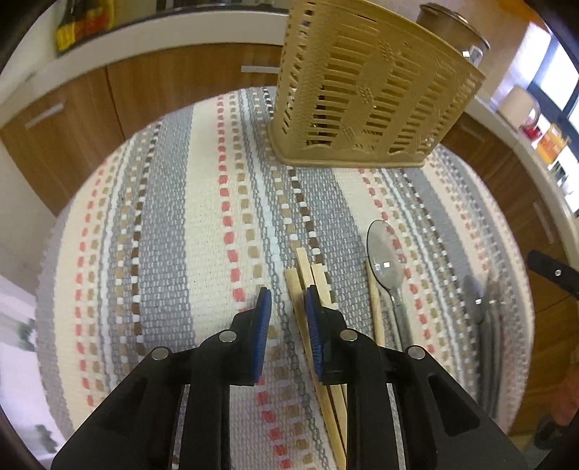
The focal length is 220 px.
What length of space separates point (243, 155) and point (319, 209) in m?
0.080

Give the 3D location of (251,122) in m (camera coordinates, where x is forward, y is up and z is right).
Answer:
(0.203, 0.119, -0.039)

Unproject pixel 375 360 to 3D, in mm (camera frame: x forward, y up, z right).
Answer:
(61, -39, 28)

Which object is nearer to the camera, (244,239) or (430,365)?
(430,365)

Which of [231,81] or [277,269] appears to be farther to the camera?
[231,81]

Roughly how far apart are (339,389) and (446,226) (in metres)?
0.184

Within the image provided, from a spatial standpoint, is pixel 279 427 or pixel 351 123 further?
pixel 351 123

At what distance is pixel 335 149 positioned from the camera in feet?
0.568

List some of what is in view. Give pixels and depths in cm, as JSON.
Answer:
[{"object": "tan slotted utensil basket", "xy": [365, 93], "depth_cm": 12.4}, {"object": "striped woven cloth", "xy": [202, 201], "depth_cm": 15.2}, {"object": "metal spoon", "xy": [385, 258], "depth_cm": 15.4}]

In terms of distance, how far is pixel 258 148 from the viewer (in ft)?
0.610

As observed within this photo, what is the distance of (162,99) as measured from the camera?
0.267 metres

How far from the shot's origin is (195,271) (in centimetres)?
12.9

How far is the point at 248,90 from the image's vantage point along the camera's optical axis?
0.761 ft

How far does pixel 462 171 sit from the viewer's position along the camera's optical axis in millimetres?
248

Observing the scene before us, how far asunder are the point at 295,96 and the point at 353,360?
15.3 centimetres

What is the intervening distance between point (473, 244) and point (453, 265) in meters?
0.057

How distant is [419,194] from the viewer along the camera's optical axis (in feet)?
0.652

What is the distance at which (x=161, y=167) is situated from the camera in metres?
0.160
